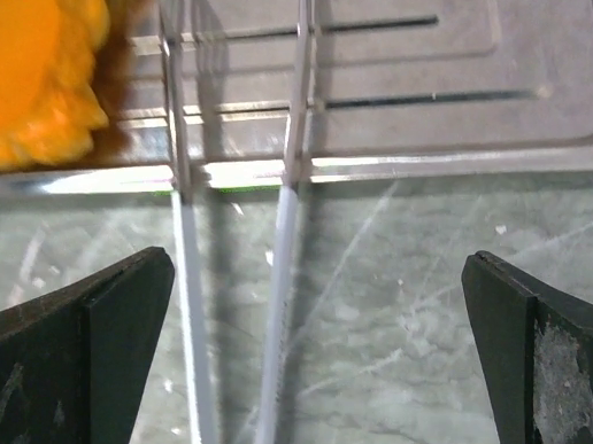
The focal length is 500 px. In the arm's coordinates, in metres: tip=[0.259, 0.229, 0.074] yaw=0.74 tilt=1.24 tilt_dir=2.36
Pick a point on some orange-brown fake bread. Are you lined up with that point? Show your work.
Orange-brown fake bread: pixel (33, 113)
Going straight down, the gripper lands at: (345, 301)
Gap right in the picture ≈ -0.135 m
Gap up in the picture ≈ 0.080 m
Picture right, in the arm's axes = (cos(yaw), sin(yaw)) = (cos(0.74), sin(0.74)) = (0.738, 0.674)
Picture up, in the arm's axes = (-sin(yaw), cos(yaw)) = (-0.674, 0.738)
Move = gap right × picture right + gap up × picture up = -0.135 × (0.738, 0.674) + 0.080 × (-0.674, 0.738) = (-0.154, -0.032) m
Goal = tip + move = (0.259, 0.229) + (-0.154, -0.032) = (0.105, 0.197) m
Length of the move = √((-0.154)² + (-0.032)²) = 0.157 m
Lined up (within 0.02 m)? 0.157 ≥ 0.02, so no
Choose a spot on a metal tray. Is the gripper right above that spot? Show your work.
Metal tray: pixel (490, 65)
Going straight down, the gripper lands at: (345, 301)
Gap right in the picture ≈ 0.069 m
Gap up in the picture ≈ 0.109 m
Picture right, in the arm's axes = (cos(yaw), sin(yaw)) = (cos(0.74), sin(0.74)) = (0.738, 0.674)
Picture up, in the arm's axes = (-sin(yaw), cos(yaw)) = (-0.674, 0.738)
Move = gap right × picture right + gap up × picture up = 0.069 × (0.738, 0.674) + 0.109 × (-0.674, 0.738) = (-0.023, 0.127) m
Goal = tip + move = (0.259, 0.229) + (-0.023, 0.127) = (0.236, 0.356) m
Length of the move = √((-0.023)² + 0.127²) = 0.129 m
Lined up (within 0.02 m)? 0.129 ≥ 0.02, so no
